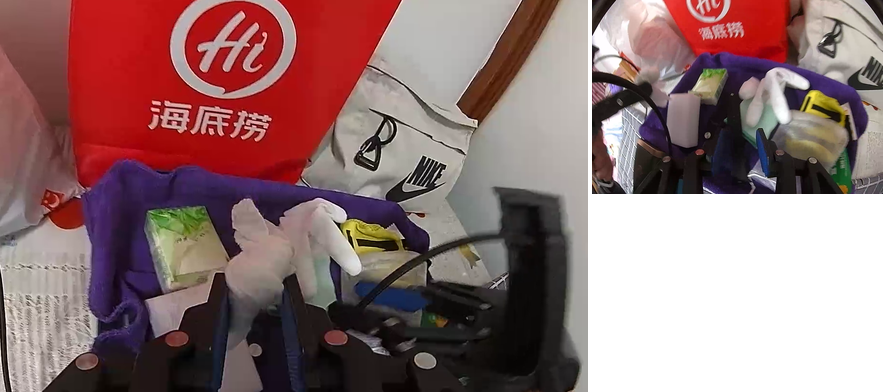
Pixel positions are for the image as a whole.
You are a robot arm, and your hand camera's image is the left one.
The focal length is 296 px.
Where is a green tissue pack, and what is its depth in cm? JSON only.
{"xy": [185, 248], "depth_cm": 21.0}
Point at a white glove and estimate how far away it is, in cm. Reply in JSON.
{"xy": [274, 254], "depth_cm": 12.3}
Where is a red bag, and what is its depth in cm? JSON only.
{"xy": [230, 32], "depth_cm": 16.8}
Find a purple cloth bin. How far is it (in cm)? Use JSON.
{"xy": [115, 239], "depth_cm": 19.8}
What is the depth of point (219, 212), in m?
0.277
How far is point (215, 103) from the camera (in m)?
0.211
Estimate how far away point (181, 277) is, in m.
0.195
